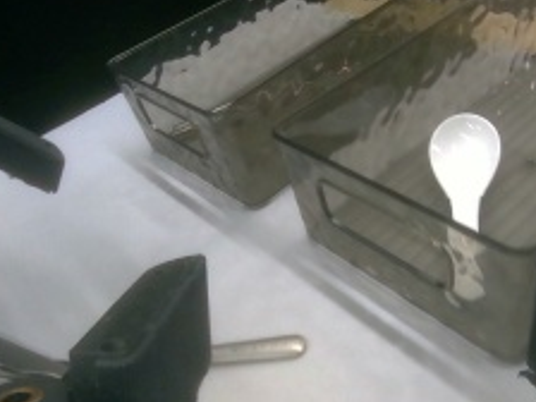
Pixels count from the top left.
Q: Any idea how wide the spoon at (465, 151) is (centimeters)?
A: 4 cm
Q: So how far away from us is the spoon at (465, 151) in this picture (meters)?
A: 0.32 m
